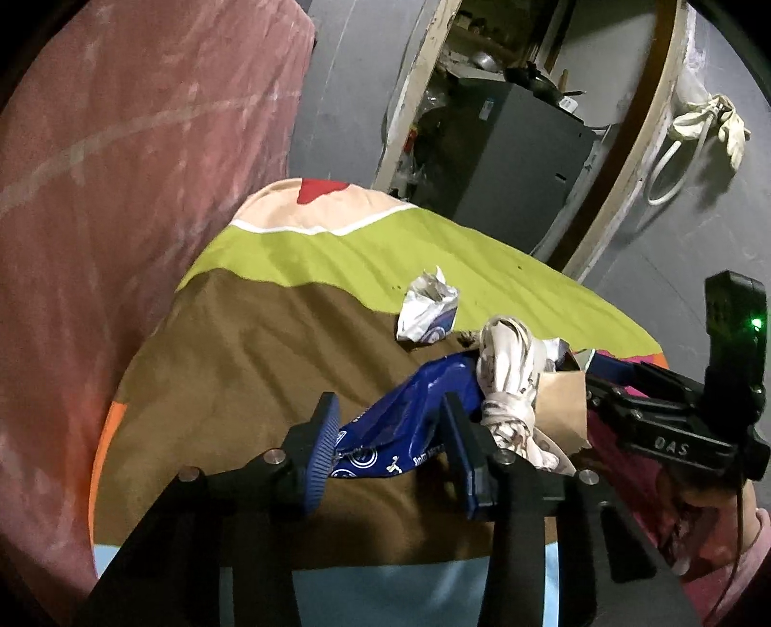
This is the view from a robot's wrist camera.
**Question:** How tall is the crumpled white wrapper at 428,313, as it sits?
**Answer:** 2.0 cm.

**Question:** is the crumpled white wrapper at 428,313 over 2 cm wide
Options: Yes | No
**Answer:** Yes

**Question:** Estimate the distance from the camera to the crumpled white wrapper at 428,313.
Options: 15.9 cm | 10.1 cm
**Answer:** 15.9 cm

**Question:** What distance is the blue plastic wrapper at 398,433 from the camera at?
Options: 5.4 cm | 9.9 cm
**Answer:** 9.9 cm

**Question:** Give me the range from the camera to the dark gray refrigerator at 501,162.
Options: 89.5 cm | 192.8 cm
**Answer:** 89.5 cm

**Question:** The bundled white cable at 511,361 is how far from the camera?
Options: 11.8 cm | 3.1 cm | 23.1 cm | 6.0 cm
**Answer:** 11.8 cm

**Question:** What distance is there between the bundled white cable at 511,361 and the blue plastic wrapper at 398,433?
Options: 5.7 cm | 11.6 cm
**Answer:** 5.7 cm

